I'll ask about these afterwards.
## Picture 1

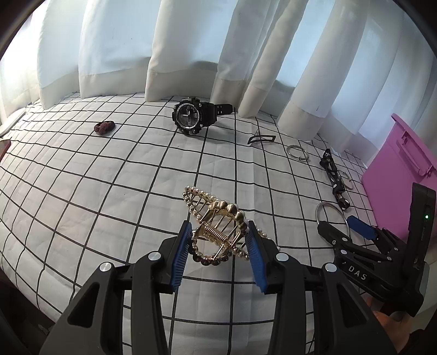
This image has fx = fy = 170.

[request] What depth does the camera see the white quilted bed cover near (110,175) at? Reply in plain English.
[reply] The distance from the camera to the white quilted bed cover near (110,175) comes out to 16.5 centimeters.
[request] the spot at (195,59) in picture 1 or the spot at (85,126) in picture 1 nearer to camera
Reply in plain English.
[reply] Between the spot at (195,59) in picture 1 and the spot at (85,126) in picture 1, the one more in the foreground is the spot at (85,126) in picture 1.
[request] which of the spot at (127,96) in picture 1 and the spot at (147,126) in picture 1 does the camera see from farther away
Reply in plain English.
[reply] Measured from the camera, the farther of the spot at (127,96) in picture 1 and the spot at (147,126) in picture 1 is the spot at (127,96) in picture 1.
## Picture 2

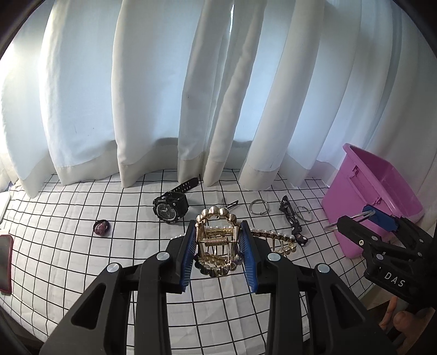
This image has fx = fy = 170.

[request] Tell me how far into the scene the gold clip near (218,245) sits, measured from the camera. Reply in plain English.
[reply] The distance from the camera to the gold clip near (218,245) comes out to 10.7 centimeters.
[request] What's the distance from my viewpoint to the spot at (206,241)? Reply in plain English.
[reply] The spot at (206,241) sits 10.6 centimeters from the camera.
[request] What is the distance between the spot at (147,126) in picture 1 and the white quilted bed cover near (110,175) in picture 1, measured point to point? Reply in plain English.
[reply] The spot at (147,126) in picture 1 and the white quilted bed cover near (110,175) in picture 1 are 10.6 centimeters apart.
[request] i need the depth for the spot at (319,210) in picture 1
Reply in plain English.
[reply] The photo places the spot at (319,210) in picture 1 at a depth of 20.4 centimeters.
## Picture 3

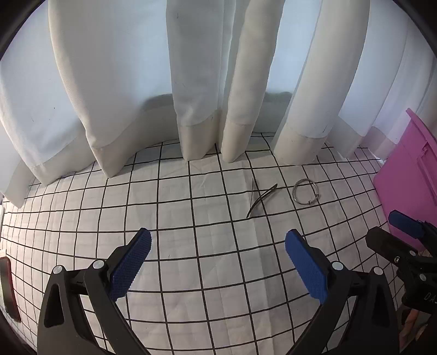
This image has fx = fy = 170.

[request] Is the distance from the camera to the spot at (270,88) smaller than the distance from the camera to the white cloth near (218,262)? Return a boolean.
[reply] False
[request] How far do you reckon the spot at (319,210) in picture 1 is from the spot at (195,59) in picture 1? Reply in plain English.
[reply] Taking depth into account, the spot at (319,210) in picture 1 and the spot at (195,59) in picture 1 are 35.8 centimeters apart.
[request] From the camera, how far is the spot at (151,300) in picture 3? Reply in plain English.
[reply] The distance from the camera to the spot at (151,300) in picture 3 comes out to 14.1 centimeters.
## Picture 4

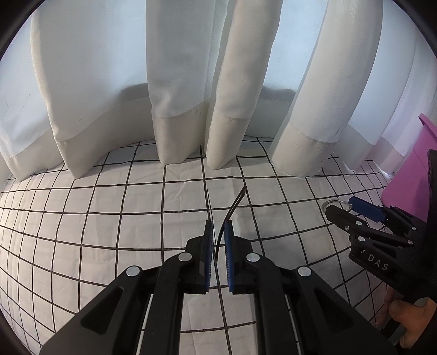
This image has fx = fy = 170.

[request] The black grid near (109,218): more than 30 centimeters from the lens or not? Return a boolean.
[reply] False
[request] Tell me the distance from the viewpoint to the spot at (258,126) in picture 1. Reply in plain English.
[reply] The distance from the camera to the spot at (258,126) in picture 1 comes out to 30.4 centimeters.
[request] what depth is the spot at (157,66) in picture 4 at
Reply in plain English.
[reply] The spot at (157,66) in picture 4 is at a depth of 11.1 centimeters.
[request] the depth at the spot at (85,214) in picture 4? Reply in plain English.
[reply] The z-distance from the camera to the spot at (85,214) in picture 4 is 14.3 centimeters.
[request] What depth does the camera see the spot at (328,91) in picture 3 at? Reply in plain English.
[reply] In camera coordinates, the spot at (328,91) in picture 3 has a depth of 14.2 centimeters.
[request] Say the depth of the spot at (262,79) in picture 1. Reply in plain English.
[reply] The estimated depth of the spot at (262,79) in picture 1 from the camera is 25.2 centimeters.
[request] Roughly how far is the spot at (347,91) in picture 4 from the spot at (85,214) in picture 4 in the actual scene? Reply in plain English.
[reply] From the spot at (347,91) in picture 4 to the spot at (85,214) in picture 4 it is 30.3 centimeters.
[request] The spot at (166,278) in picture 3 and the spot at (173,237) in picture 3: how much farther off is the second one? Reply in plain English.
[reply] Compared with the spot at (166,278) in picture 3, the spot at (173,237) in picture 3 is farther from the lens by 2.9 centimeters.
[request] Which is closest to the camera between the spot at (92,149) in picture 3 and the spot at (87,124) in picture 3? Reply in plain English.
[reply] Of the two, the spot at (92,149) in picture 3 and the spot at (87,124) in picture 3, the one nearest the camera is the spot at (87,124) in picture 3.
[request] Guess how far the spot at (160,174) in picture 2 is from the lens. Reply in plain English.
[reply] As far as I can tell, the spot at (160,174) in picture 2 is 39.8 centimeters from the camera.
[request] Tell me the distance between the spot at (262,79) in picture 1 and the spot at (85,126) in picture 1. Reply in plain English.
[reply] The spot at (262,79) in picture 1 and the spot at (85,126) in picture 1 sit about 32.3 centimeters from each other.
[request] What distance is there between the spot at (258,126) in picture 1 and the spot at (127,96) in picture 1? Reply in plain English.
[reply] The distance from the spot at (258,126) in picture 1 to the spot at (127,96) in picture 1 is 29.0 centimeters.
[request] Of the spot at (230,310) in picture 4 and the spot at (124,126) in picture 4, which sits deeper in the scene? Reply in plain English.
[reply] Given the spot at (230,310) in picture 4 and the spot at (124,126) in picture 4, the farther one from the lens is the spot at (124,126) in picture 4.
